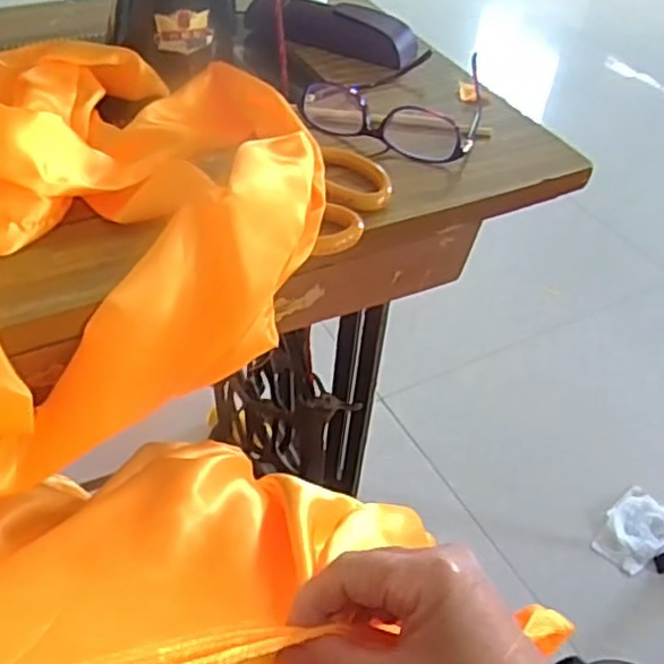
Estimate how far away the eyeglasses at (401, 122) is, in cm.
55.2
